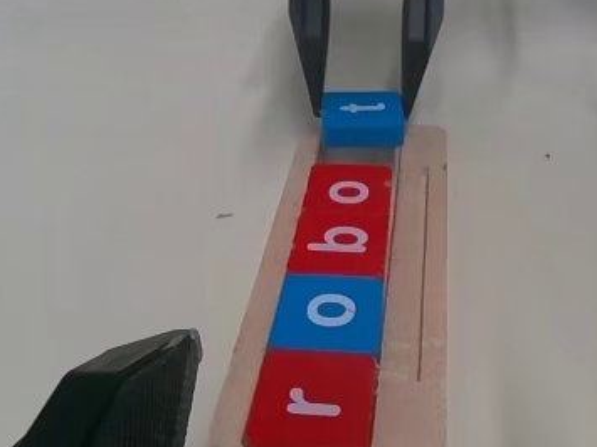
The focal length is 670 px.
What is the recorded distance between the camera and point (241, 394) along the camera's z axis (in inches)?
7.33

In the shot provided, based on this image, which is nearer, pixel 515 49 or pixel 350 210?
pixel 350 210

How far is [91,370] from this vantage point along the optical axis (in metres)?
0.081

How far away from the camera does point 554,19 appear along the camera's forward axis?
39.1cm

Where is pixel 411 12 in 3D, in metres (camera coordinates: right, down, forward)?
(0.045, -0.084, 0.270)

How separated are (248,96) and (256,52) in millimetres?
47

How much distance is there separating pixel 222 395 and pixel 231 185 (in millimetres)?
111

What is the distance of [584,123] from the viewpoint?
300 mm

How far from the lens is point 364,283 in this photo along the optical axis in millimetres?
211

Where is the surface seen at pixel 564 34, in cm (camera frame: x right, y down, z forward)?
(15.2, -10.8, 37.4)

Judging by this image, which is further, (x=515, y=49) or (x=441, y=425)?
(x=515, y=49)

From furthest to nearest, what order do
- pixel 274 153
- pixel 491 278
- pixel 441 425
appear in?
pixel 274 153, pixel 491 278, pixel 441 425

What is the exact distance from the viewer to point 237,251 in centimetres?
24.4

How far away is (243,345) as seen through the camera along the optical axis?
201 mm

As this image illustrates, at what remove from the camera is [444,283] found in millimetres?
217

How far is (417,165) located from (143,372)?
0.680 ft

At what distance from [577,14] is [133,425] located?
0.400 meters
